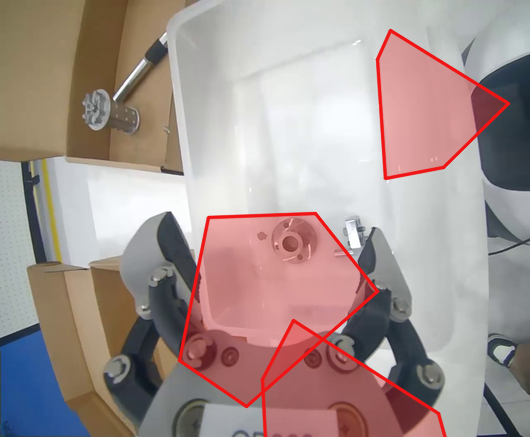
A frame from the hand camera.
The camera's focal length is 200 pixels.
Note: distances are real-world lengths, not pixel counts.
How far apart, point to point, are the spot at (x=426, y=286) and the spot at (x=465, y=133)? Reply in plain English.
The 3D distance between the spot at (x=426, y=286) and the spot at (x=465, y=133) comes to 15.6 centimeters.
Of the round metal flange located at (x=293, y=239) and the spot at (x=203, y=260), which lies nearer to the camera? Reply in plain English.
Of the two, the round metal flange located at (x=293, y=239) and the spot at (x=203, y=260), the one nearest the camera is the spot at (x=203, y=260).
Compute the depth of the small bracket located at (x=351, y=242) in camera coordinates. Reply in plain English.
From the look of it, the small bracket located at (x=351, y=242) is 21.3 centimeters from the camera.
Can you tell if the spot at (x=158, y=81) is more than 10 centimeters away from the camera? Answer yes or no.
yes
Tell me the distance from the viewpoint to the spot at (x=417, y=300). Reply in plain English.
Seen from the camera, the spot at (x=417, y=300) lies at a depth of 20.1 centimeters.
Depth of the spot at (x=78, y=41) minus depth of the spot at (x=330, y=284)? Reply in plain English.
Behind the spot at (x=330, y=284), at a greater camera distance, sits the spot at (x=78, y=41), by 4.2 centimeters.
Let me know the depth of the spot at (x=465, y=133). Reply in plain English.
From the lens, the spot at (x=465, y=133) is about 17.5 centimeters away.
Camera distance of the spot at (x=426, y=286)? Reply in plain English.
The camera is separated from the spot at (x=426, y=286) by 19.8 centimeters.
